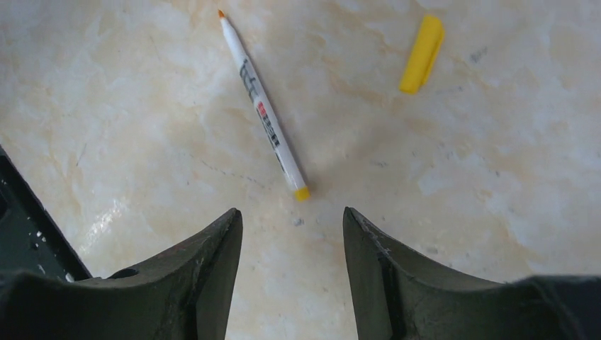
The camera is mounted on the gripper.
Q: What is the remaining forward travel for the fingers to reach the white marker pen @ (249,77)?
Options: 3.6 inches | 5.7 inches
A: 3.6 inches
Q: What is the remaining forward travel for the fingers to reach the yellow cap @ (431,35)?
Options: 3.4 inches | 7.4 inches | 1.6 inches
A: 3.4 inches
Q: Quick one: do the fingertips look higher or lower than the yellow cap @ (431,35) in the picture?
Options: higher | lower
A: lower
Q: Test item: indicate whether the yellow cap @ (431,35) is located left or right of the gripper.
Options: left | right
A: right
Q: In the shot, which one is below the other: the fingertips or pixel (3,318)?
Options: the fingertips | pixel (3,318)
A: pixel (3,318)
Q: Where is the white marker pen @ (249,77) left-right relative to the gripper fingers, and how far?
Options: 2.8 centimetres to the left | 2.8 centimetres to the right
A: 2.8 centimetres to the left
